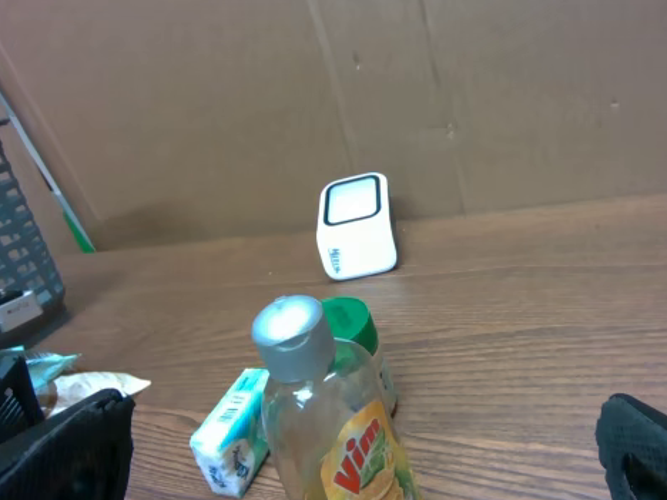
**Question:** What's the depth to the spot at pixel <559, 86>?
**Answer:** 0.495 m

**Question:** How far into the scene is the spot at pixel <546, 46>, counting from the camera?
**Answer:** 0.482 m

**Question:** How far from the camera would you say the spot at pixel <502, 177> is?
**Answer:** 0.575 m

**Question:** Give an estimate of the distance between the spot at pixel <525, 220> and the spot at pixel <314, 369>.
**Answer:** 0.446 m

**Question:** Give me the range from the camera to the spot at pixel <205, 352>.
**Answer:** 0.506 m

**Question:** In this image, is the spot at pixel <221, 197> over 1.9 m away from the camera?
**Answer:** No

